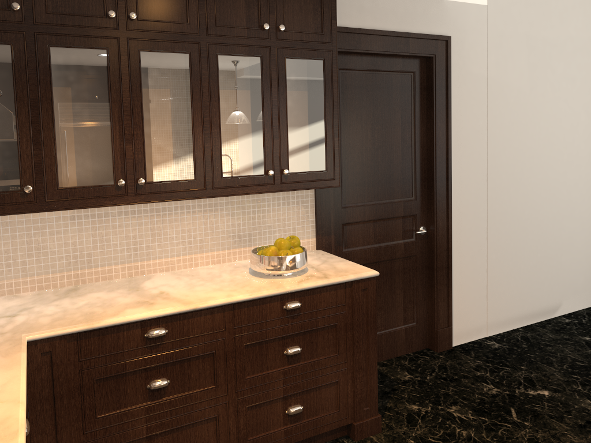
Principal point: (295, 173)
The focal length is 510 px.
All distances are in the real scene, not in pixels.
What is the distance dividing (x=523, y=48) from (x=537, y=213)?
136 cm

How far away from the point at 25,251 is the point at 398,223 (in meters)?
2.40

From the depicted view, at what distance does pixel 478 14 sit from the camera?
3.83 m

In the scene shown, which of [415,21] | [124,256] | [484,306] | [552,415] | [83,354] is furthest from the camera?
[484,306]

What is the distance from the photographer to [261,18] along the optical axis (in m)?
2.70

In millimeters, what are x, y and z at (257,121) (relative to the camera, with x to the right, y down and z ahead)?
(-205, -278, 2722)

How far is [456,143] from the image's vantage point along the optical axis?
3802 millimetres

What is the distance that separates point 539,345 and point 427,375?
3.49 feet

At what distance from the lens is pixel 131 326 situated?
7.13 ft

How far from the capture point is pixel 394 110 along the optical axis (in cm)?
363

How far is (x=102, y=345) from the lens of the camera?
6.96 feet

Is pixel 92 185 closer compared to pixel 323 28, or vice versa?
pixel 92 185

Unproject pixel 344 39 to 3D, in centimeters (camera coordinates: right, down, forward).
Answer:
(32, -86, 329)

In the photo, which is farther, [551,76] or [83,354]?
[551,76]

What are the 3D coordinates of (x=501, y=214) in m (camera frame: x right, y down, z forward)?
(1.64, 0.33, 4.06)

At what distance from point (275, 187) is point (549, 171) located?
2.72 meters

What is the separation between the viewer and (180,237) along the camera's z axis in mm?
2865

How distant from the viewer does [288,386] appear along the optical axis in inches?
100

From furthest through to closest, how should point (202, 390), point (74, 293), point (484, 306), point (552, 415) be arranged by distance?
point (484, 306), point (552, 415), point (74, 293), point (202, 390)

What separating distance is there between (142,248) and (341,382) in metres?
1.29

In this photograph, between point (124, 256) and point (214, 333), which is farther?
point (124, 256)

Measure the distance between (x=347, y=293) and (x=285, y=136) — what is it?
91cm

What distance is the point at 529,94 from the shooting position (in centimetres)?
414
